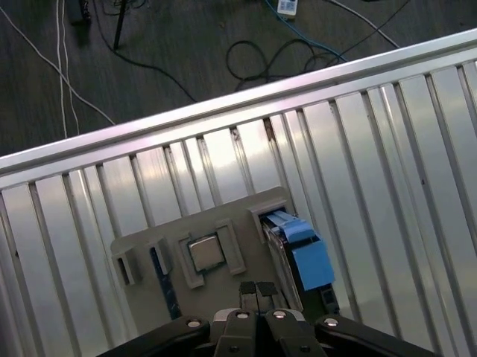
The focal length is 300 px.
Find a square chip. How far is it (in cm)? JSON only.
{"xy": [205, 253], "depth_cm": 32.0}
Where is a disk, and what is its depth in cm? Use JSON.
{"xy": [305, 253], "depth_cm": 18.1}
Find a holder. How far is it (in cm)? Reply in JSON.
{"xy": [160, 241], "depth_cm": 31.8}
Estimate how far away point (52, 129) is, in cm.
118.3
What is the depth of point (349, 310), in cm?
33.8
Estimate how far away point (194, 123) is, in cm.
34.7
